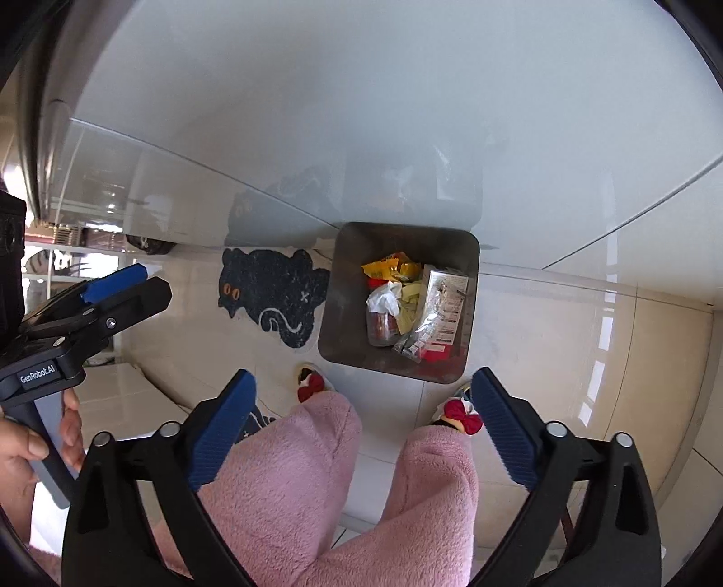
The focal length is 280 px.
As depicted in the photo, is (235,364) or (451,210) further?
(235,364)

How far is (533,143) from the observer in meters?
0.117

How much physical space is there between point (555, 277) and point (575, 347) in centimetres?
19.2

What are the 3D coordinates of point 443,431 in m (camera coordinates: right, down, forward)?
(0.181, 0.296, 0.541)

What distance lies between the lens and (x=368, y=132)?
0.146m

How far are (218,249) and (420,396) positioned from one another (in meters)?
0.950

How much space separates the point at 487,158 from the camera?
0.493 ft

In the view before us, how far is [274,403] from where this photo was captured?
2.978 ft

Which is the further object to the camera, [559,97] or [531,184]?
[531,184]

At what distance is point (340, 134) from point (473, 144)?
81mm

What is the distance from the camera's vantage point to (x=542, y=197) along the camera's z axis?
185 mm

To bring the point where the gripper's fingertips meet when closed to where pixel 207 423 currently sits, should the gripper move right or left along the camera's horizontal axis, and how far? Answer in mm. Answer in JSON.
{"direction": "left", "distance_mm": 50}

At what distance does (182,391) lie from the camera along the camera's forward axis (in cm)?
116.2

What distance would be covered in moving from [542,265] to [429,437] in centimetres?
43.4

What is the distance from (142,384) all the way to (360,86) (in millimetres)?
1722

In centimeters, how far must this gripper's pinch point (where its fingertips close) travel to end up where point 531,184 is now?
17.9

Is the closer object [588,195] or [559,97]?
[559,97]

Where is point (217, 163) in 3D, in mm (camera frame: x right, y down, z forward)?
(-125, -116, 199)

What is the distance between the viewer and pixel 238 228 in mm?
545

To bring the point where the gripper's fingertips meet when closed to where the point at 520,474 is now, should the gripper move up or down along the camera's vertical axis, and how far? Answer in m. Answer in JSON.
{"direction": "down", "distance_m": 0.020}

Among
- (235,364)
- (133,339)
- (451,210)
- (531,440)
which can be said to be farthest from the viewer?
(133,339)

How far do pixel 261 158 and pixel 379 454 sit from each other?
2.733ft

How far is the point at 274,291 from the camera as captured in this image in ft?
2.981

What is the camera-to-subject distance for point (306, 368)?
83.6 cm

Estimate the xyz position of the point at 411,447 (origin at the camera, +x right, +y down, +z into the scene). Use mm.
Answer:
(107, 322, 526)

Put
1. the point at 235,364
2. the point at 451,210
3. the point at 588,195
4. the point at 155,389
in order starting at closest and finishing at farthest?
the point at 588,195 < the point at 451,210 < the point at 235,364 < the point at 155,389

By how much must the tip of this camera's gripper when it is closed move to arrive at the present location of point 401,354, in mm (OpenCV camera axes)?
(60, 51, 281)
